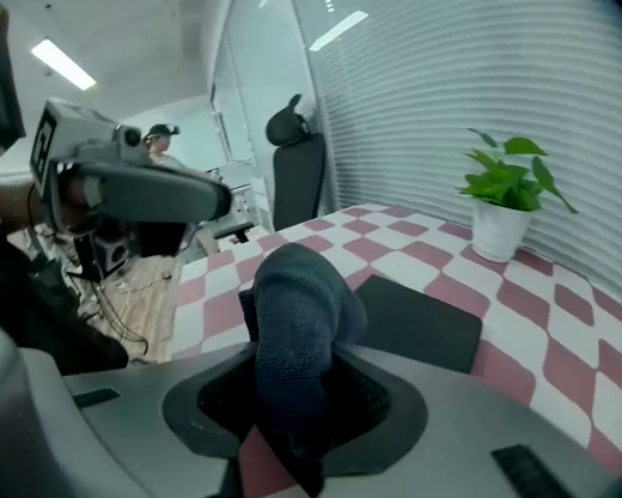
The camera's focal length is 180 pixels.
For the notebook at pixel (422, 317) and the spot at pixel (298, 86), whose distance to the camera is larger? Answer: The spot at pixel (298, 86).
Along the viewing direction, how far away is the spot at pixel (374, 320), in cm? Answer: About 18.5cm.
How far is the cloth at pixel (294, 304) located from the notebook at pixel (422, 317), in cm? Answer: About 15.9cm.
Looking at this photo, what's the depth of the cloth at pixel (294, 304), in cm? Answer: About 9.4cm.
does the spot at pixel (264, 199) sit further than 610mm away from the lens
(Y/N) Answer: Y.
